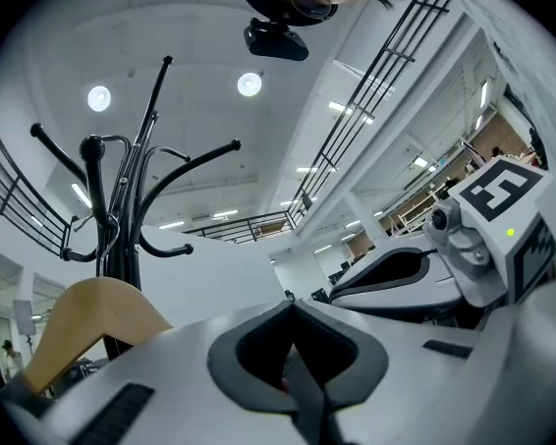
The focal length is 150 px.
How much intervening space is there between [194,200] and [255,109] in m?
4.132

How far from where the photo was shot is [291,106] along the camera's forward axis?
151.02 inches

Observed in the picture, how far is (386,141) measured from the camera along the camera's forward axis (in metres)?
2.231

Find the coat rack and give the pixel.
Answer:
[125, 240]

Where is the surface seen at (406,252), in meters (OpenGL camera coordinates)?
(0.118, -0.027, -0.107)

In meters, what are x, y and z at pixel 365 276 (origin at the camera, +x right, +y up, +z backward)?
(0.085, -0.053, -0.124)

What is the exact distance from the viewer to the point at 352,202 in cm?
308.4

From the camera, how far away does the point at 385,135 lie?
221.5 cm

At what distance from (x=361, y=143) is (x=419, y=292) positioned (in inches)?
135.54

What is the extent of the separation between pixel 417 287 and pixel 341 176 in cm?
355.9

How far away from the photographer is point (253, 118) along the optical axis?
12.932ft

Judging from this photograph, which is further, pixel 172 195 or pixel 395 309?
pixel 172 195

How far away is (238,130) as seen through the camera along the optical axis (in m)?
4.135

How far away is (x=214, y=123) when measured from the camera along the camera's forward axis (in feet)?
12.244

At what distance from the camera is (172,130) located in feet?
11.419

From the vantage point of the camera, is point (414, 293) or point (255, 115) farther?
point (255, 115)

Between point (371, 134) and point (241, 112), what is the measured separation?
135.98 inches
